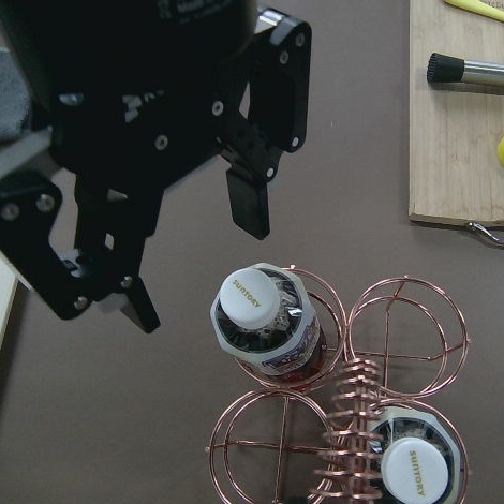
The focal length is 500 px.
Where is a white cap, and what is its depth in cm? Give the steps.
Location: (414, 467)
Edge pixels: (382, 472), (447, 472)
Size in pixels = 447 - 382 = 65 px
True size ≈ 3.8 cm
Distance from the camera = focal length * true size / size in pixels = 500 * 3.8 / 65 = 29.2 cm
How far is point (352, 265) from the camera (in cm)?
50.6
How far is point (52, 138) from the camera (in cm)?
16.1
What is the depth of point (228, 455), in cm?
43.7
